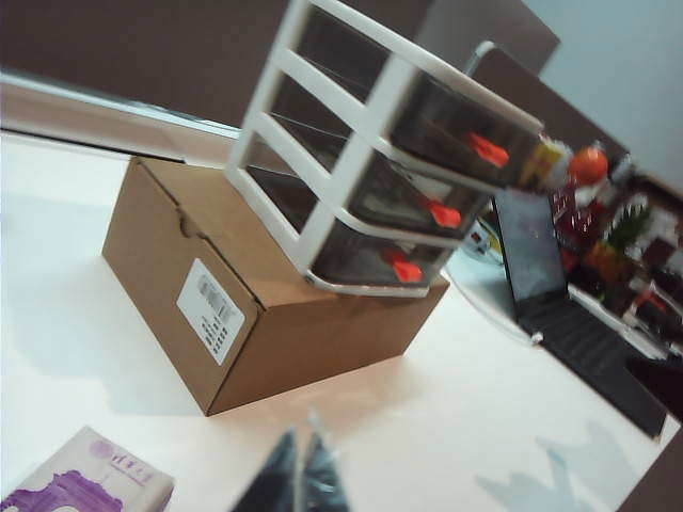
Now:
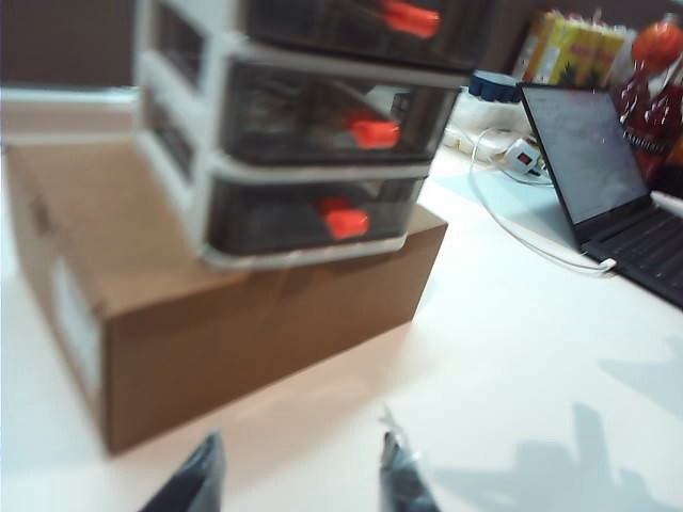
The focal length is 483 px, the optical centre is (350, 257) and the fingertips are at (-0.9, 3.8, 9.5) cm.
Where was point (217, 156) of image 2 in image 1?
[344, 210]
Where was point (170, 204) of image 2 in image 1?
[271, 230]
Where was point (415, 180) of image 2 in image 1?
[445, 250]
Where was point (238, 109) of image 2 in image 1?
[369, 184]
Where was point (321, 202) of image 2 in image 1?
[386, 254]
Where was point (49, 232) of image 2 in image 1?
[186, 235]
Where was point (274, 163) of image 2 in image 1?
[376, 223]
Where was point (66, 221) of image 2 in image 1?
[206, 231]
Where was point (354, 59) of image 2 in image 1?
[445, 167]
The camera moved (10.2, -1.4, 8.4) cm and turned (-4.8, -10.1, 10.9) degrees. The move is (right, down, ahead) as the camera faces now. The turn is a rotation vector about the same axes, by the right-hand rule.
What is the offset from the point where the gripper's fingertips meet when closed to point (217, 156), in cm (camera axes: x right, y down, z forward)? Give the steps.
Match in image 1: (344, 210)
Lens distortion: small
Without the rotation = (344, 210) rotated by (4.8, 10.1, -10.9) degrees = (417, 162)
Shift in x = 417 - 217 = 200 px
Pixels from centre = 417 - 350 = 67 px
Depth = (focal length × move right - pixels from centre × move ahead) / shift = (483 × 10.2 - 67 × 8.4) / 200 = (4926.6 - 562.8) / 200 = 4363.8 / 200 = 21.8 cm
Right of the camera = (x - centre x) × depth / focal length = (217 - 350) × 21.8 / 483 = -6.0 cm
Down from the camera = (y - centre y) × depth / focal length = (156 - 257) × 21.8 / 483 = -4.6 cm
Offset = (right, down, depth) - fingertips = (-6.0, -4.6, 21.8) - (-0.9, 3.8, 9.5) = (-5.1, -8.4, 12.3) cm
Between the fingers? no
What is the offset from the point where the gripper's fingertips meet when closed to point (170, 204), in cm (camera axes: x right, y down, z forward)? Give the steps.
Match in image 1: (271, 230)
Lens distortion: small
Without the rotation = (271, 230) rotated by (4.8, 10.1, -10.9) degrees = (349, 197)
Shift in x = 349 - 170 = 179 px
Pixels from centre = 349 - 350 = -1 px
Depth = (focal length × move right - pixels from centre × move ahead) / shift = (483 × 10.2 - (-1) × 8.4) / 179 = (4926.6 - (-8.4)) / 179 = 4935 / 179 = 27.6 cm
Right of the camera = (x - centre x) × depth / focal length = (170 - 350) × 27.6 / 483 = -10.3 cm
Down from the camera = (y - centre y) × depth / focal length = (204 - 257) × 27.6 / 483 = -3.0 cm
Offset = (right, down, depth) - fingertips = (-10.3, -3.0, 27.6) - (-0.9, 3.8, 9.5) = (-9.4, -6.8, 18.1) cm
Between the fingers? no
